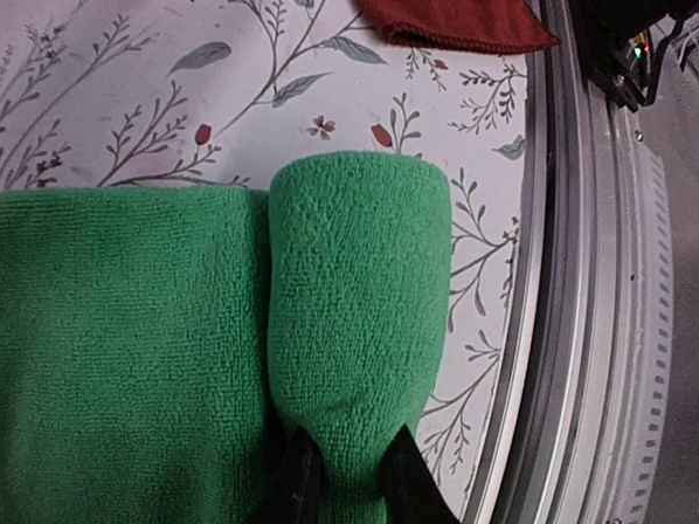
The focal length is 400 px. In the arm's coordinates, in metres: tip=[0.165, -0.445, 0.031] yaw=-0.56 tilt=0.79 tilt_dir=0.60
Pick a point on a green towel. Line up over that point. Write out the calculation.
Green towel: pixel (124, 298)
Going straight down, the gripper lands at: (351, 439)
Gap right in the image ≈ -0.059 m
Gap up in the image ≈ 0.034 m
Image right, in the arm's axes = (cos(yaw), sin(yaw)) = (cos(-0.56), sin(-0.56)) = (0.847, -0.531)
Image up, in the arm's axes = (-sin(yaw), cos(yaw)) = (0.531, 0.847)
Move = gap right × image right + gap up × image up = -0.059 × (0.847, -0.531) + 0.034 × (0.531, 0.847) = (-0.032, 0.060) m
Target = tip + move = (0.165, -0.445) + (-0.032, 0.060) = (0.133, -0.385) m
Length of the move = √((-0.032)² + 0.060²) = 0.068 m
Lined up before the move (within 0.02 m)? 0.068 ≥ 0.02, so no
